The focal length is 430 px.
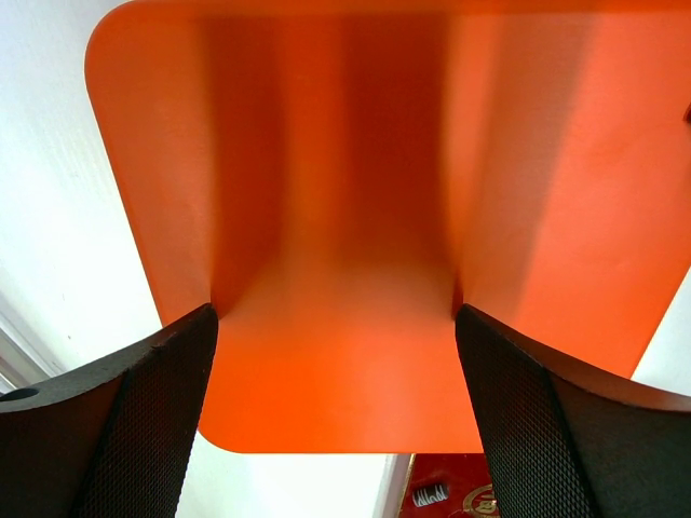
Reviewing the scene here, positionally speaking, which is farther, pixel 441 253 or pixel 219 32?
pixel 441 253

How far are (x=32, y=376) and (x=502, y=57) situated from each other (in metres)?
0.302

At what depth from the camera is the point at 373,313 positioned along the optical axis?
0.146 m

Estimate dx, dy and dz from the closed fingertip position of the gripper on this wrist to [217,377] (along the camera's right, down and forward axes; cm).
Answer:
(-4.8, 2.8, 1.9)

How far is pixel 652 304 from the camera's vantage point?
14.2 cm

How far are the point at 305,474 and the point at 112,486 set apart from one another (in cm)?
26.4

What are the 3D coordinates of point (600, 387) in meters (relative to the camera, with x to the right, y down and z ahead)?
(0.046, 0.023, 0.076)

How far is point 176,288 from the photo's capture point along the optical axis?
0.475ft

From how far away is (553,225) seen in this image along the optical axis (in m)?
0.126

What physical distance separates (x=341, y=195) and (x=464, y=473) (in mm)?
268

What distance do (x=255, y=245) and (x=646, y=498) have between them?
111mm

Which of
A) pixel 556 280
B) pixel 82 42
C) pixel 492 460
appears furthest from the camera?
pixel 82 42

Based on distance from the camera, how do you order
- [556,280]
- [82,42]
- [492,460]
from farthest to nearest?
[82,42] → [556,280] → [492,460]

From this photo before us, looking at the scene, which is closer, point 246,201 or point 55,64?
point 246,201

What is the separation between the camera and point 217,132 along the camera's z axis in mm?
116

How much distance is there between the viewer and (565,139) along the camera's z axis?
0.115 m

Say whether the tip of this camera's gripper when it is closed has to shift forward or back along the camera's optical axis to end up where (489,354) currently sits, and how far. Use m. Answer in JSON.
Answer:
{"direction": "back", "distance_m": 0.033}

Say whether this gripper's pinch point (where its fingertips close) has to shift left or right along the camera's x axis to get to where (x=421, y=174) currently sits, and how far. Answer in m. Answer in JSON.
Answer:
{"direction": "right", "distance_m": 0.025}

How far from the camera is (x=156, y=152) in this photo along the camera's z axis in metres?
0.119

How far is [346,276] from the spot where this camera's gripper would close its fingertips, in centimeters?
1.7

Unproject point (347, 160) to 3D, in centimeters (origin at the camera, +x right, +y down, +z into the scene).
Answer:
(0.0, -2.9, 12.0)

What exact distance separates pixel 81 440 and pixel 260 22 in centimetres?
9.6

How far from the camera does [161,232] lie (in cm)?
13.3

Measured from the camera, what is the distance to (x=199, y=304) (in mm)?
148

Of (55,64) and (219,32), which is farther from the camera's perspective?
(55,64)

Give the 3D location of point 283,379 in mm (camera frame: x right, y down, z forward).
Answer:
(-25, 47, 167)
